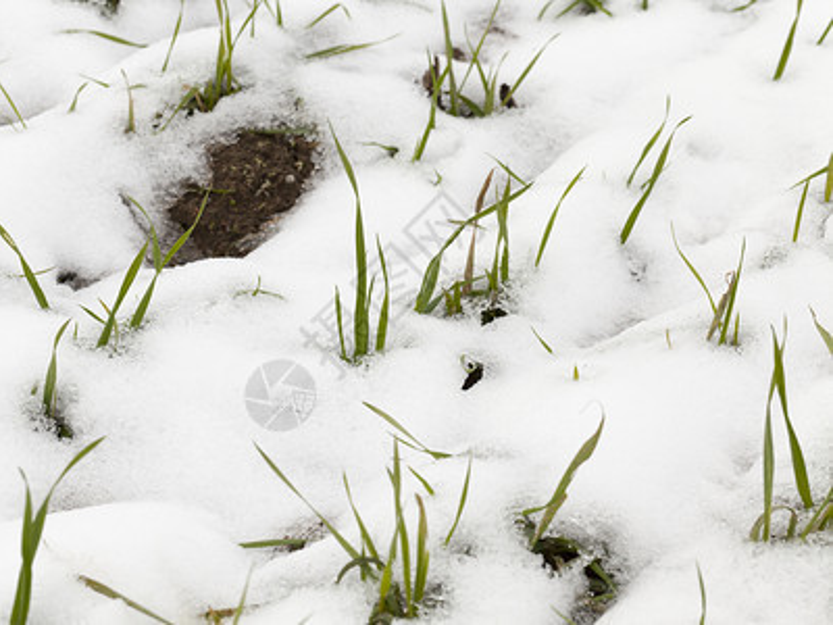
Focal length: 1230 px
Input: Work out how far point (300, 132) is from the green grass blade at pixel (357, 261). In meters, please. Roughly is fine.
Output: 0.13m
Input: Work out how far the clump of grass at pixel (361, 284) is from the camera's viewpoint. In meters, please. Roughly is fine.
Output: 0.51m
Input: please estimate depth for the green grass blade at pixel (357, 261)
In meters, please. Roughly is fine.
Output: 0.55m
